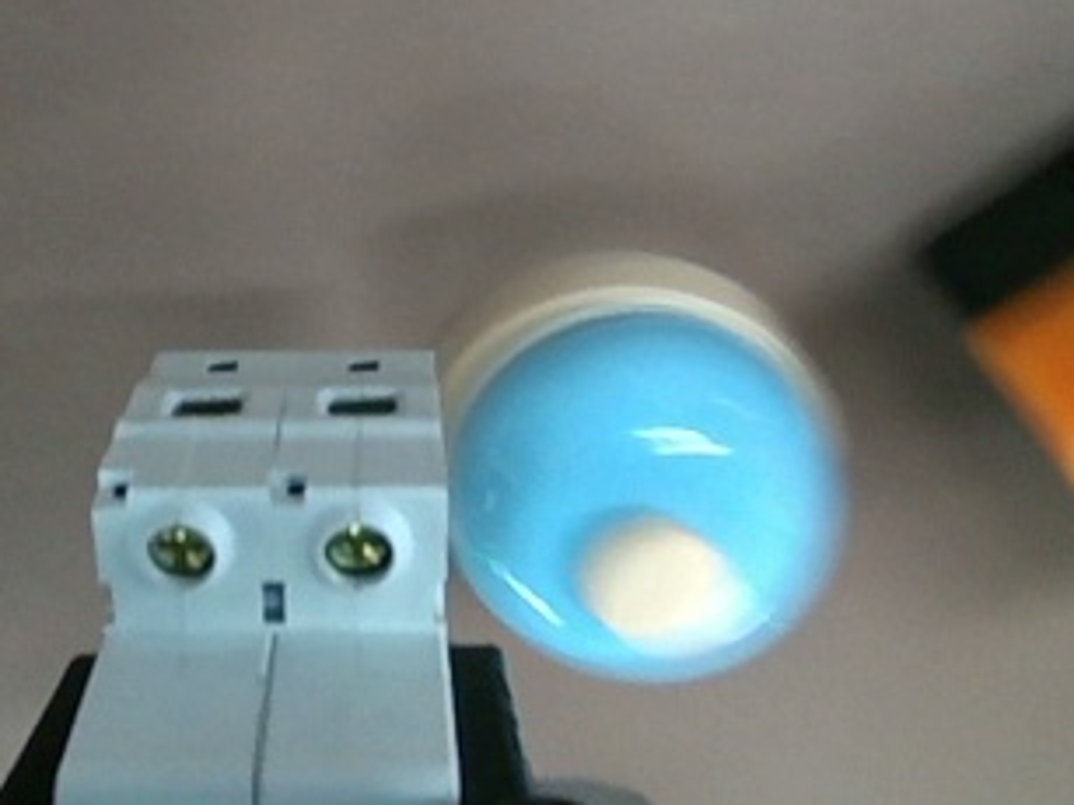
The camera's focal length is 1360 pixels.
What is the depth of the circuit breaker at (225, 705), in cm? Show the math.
Physical size ≈ 3.5 cm
Edges: (82, 705), (453, 705)
Apparent size = 453 - 82 = 371 px
Distance from the camera = focal length · physical size / apparent size = 1360 · 3.5 / 371 = 12.8 cm
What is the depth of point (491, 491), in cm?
19.8
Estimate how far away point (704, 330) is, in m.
0.202
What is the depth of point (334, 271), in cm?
22.0
